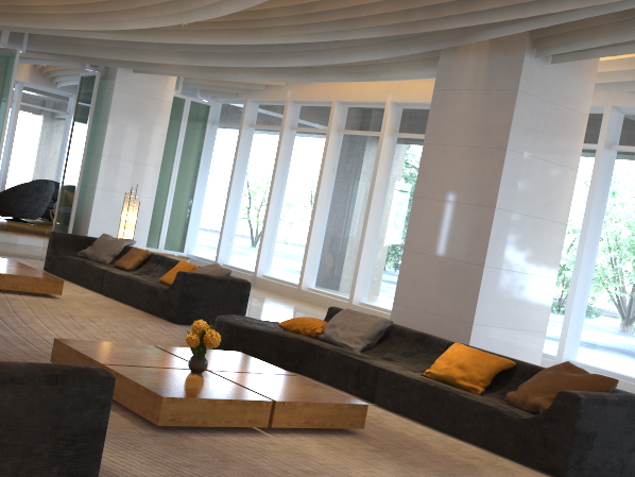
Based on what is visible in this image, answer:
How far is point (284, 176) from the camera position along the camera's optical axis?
17.4m

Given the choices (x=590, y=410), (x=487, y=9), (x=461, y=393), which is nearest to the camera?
(x=590, y=410)

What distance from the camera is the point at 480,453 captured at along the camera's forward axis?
6544 millimetres

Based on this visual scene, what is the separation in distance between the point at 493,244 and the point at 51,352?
4.85m

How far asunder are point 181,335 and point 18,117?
16507mm

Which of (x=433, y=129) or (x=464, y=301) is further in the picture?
(x=433, y=129)

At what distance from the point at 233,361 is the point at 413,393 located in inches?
55.5

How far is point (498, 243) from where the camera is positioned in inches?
395

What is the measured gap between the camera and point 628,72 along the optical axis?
11471mm

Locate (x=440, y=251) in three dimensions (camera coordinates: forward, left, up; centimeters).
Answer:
(1046, -136, -14)

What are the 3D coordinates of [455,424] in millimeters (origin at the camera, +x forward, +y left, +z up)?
(6890, -1003, -1357)

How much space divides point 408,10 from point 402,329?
343 centimetres

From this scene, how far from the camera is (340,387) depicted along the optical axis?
26.2 feet

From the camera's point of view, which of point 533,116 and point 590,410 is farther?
point 533,116

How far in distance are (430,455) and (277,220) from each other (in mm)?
11463

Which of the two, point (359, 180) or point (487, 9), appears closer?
point (487, 9)

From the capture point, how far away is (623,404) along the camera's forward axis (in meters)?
6.44

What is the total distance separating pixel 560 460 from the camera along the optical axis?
6.16 meters

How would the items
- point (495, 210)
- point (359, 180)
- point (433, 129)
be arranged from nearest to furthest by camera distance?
point (495, 210) < point (433, 129) < point (359, 180)

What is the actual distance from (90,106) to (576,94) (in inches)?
394

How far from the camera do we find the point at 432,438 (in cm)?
674

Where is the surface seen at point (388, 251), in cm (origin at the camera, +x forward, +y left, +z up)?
(1500, -112, -20)

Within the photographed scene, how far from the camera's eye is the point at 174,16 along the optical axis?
11.9 m
